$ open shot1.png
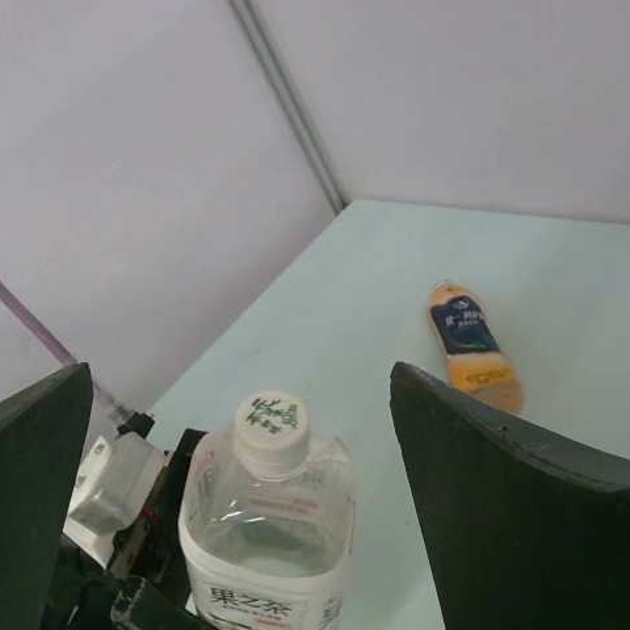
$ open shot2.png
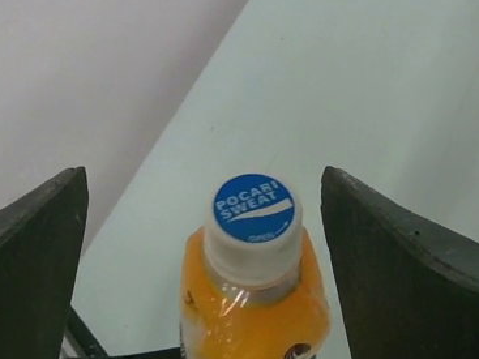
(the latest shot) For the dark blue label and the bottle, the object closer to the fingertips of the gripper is the dark blue label.
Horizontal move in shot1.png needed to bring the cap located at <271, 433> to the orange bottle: right.
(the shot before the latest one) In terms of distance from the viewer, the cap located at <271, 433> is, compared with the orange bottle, closer.
